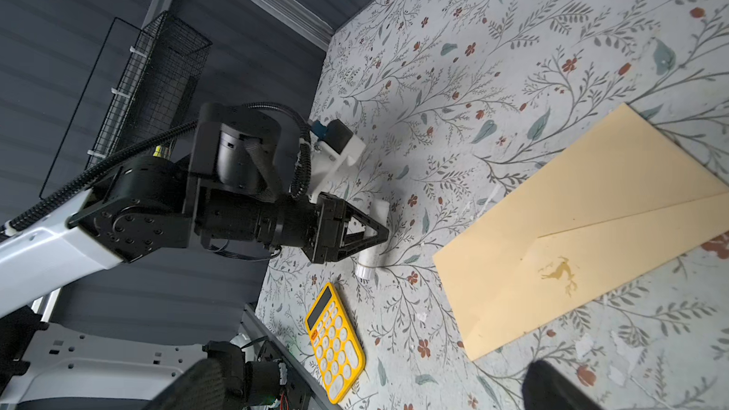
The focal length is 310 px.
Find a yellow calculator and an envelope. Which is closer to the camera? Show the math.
Yellow calculator: pixel (340, 360), depth ≈ 42.3 cm
Envelope: pixel (624, 203), depth ≈ 23.0 cm
Depths: 23.0 < 42.3
Closer: envelope
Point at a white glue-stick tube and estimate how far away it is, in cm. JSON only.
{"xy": [371, 255], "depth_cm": 41.4}
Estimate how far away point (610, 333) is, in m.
0.217
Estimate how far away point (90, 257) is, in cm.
26.6
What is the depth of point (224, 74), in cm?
76.6
